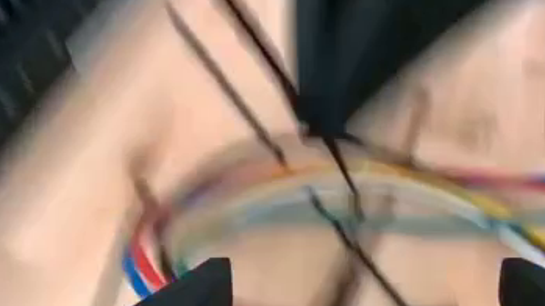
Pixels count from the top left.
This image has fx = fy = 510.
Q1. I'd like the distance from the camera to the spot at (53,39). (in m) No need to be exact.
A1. 0.31 m

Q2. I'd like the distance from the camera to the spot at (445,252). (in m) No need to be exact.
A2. 0.25 m

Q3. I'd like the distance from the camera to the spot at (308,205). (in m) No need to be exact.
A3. 0.27 m

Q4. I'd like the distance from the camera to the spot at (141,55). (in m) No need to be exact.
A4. 0.33 m

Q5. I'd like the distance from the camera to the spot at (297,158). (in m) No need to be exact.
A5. 0.29 m

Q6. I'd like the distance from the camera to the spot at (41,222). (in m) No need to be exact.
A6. 0.27 m

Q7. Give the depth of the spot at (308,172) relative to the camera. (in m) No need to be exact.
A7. 0.28 m

